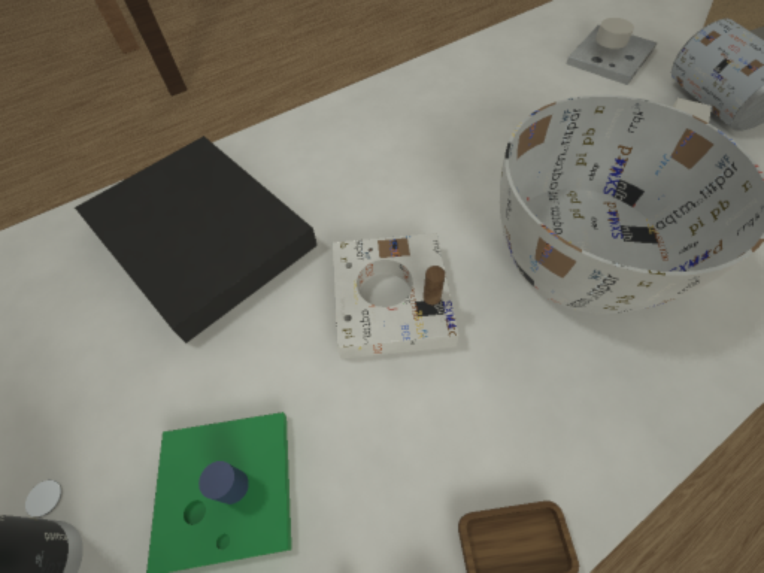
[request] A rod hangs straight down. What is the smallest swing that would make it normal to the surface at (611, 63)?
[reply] Approximately 2°
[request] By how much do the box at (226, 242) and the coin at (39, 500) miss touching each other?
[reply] Approximately 12.7 centimeters
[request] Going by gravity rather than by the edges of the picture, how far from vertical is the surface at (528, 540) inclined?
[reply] Approximately 90°
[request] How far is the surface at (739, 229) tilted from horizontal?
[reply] Approximately 82°
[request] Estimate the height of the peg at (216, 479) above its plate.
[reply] Approximately 3.1 centimeters
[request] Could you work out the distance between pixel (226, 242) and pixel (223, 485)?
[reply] Approximately 20.7 centimeters
